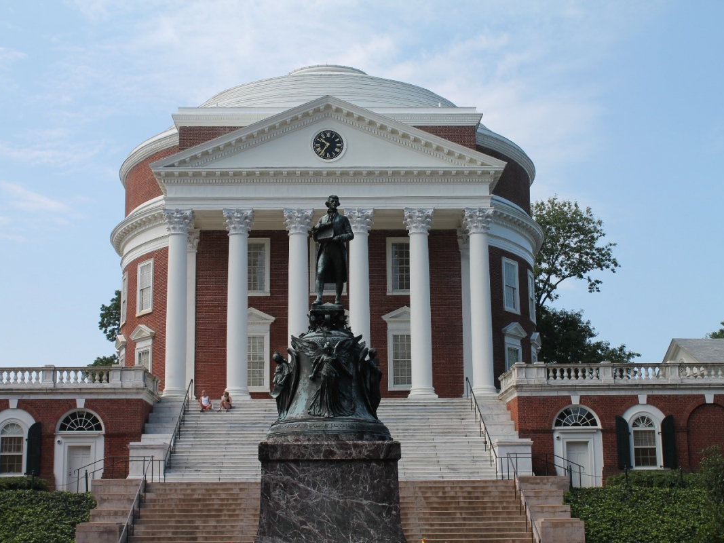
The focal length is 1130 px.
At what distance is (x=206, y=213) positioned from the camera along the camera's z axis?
147 ft

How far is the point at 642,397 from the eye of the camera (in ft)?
128

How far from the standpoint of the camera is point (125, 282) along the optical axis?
55.1 m

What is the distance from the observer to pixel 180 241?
143 ft

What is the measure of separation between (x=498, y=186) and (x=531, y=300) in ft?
19.8

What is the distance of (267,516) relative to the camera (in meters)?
17.8

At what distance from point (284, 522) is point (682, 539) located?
1530cm

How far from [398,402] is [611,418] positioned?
25.1 ft

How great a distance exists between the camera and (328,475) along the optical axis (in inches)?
697

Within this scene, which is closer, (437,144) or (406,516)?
(406,516)

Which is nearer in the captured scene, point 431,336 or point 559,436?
point 559,436

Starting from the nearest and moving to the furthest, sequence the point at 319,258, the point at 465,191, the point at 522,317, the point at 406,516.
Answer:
1. the point at 319,258
2. the point at 406,516
3. the point at 465,191
4. the point at 522,317

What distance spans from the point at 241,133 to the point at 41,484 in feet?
50.3

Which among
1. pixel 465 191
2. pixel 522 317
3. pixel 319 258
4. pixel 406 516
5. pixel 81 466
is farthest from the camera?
pixel 522 317

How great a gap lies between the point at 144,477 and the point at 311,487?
1432 cm

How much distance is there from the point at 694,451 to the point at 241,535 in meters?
18.0

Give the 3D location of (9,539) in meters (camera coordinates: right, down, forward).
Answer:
(-8.96, 6.81, 28.56)

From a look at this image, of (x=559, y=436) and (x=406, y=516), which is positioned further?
(x=559, y=436)

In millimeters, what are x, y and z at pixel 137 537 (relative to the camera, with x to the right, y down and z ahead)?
(-5603, 6628, 28039)

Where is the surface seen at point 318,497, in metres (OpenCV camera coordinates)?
(-0.68, 3.56, 17.70)

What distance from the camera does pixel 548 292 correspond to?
2769 inches

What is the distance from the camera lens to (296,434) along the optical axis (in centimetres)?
1802

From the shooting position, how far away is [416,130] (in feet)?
144
